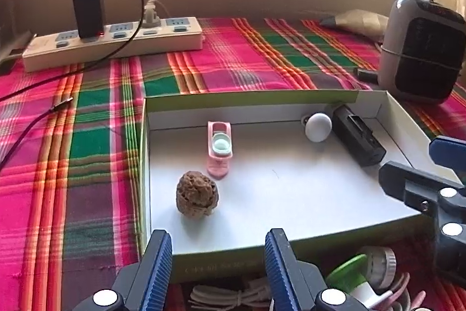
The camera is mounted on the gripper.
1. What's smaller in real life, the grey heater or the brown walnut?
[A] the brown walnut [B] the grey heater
A
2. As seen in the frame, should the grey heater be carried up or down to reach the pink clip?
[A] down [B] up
A
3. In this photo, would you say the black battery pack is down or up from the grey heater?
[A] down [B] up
A
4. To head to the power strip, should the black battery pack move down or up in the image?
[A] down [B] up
B
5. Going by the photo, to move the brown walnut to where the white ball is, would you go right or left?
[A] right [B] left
A
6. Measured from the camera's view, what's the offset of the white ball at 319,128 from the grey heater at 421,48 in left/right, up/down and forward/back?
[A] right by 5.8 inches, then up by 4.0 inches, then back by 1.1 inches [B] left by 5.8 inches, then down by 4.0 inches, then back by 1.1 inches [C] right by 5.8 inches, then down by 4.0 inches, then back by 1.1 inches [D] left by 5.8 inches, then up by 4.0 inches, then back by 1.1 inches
B
